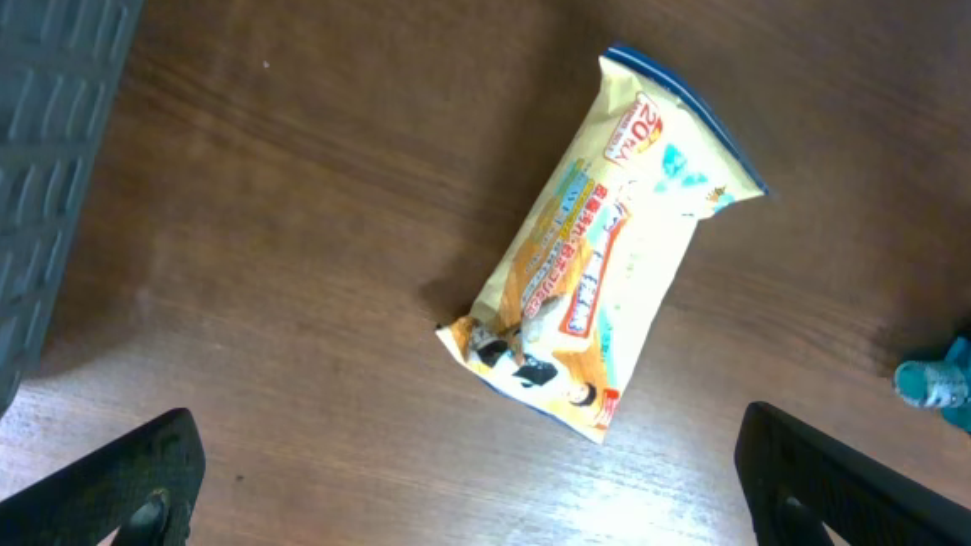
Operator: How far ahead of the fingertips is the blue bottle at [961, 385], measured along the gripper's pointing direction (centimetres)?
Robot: Close to 22.7 centimetres.
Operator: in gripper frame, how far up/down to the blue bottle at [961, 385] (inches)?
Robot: Move 7.2 inches down.
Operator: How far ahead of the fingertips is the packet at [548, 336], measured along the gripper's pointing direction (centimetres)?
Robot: Close to 17.3 centimetres.
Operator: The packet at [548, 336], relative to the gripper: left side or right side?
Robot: From what I can see, right.
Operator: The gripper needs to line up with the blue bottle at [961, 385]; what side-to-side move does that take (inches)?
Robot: 13.5 inches right or so.
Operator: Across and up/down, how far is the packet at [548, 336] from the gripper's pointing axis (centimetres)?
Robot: It's 4.1 centimetres right and 10.3 centimetres down in the gripper's frame.
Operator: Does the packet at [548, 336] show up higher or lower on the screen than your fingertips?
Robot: In the picture, the packet at [548, 336] appears higher than the fingertips.
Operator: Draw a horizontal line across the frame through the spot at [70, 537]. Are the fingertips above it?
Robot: Yes.
